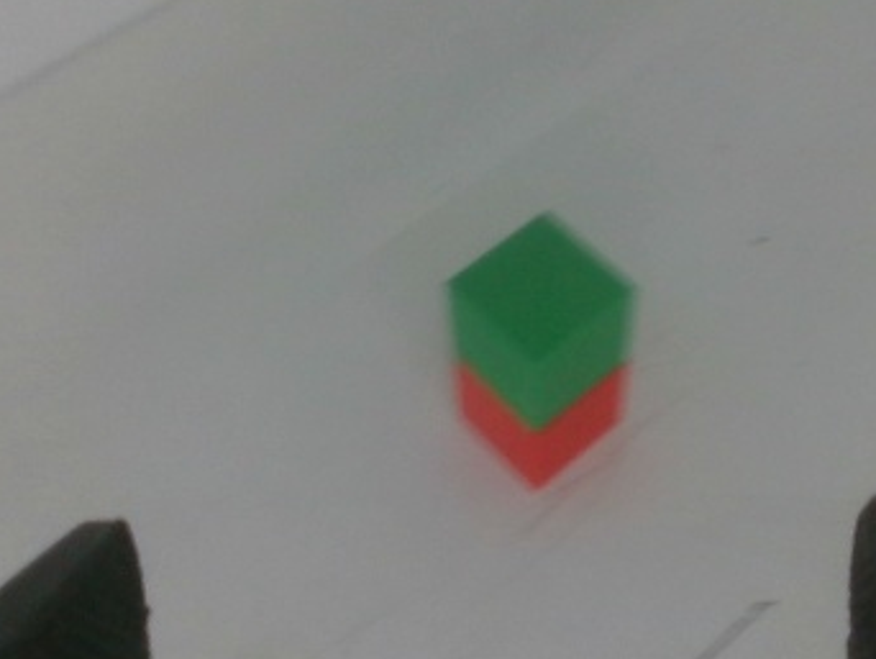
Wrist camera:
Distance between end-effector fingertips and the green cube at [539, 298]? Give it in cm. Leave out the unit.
30.5
